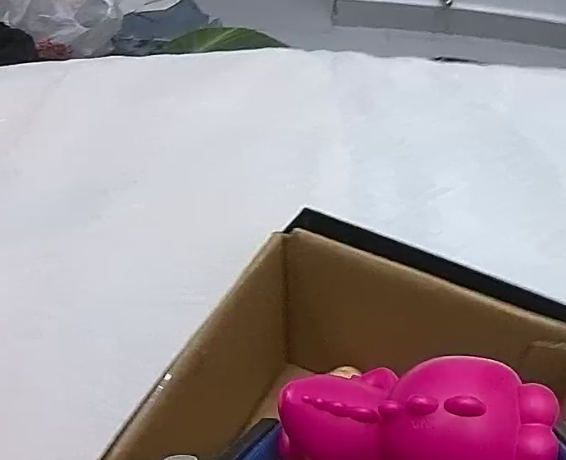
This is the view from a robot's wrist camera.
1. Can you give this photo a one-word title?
Boxed
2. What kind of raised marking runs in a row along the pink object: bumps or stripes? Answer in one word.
Bumps
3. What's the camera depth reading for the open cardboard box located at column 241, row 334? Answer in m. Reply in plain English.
The estimated depth of the open cardboard box located at column 241, row 334 from the camera is 0.270 metres.
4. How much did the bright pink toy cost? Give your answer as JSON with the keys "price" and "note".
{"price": null, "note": "The photo doesn't show what the toy cost, so I can't tell."}
